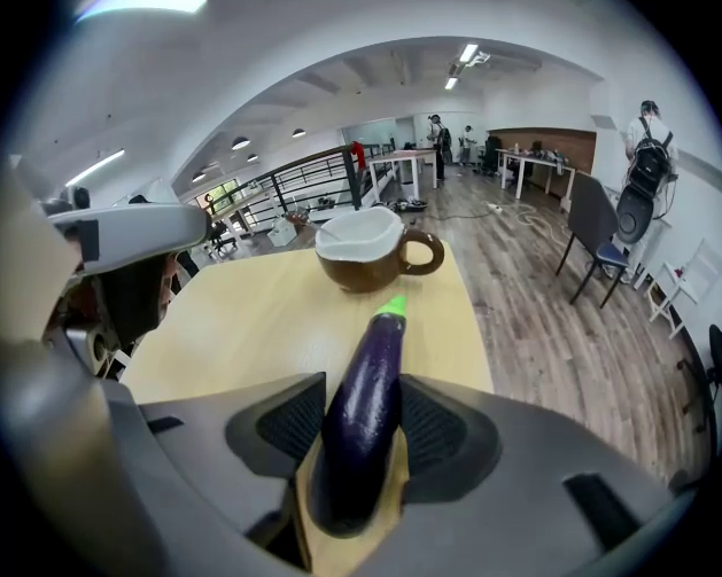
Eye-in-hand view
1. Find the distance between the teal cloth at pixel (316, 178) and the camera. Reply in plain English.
The camera can't see the teal cloth from here.
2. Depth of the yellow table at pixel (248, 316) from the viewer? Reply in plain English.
Along the camera's viewing axis, the yellow table at pixel (248, 316) is 0.21 meters out.
